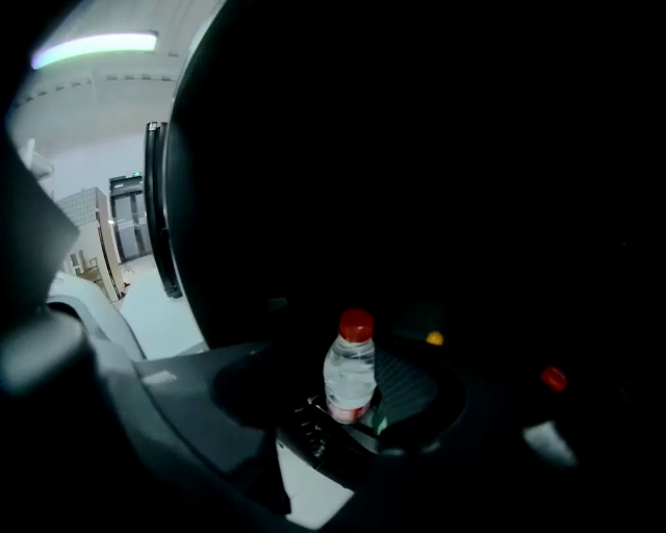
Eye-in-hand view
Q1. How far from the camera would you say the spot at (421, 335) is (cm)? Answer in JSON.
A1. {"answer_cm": 31.0}

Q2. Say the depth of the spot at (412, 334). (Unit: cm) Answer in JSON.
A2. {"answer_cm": 32.2}

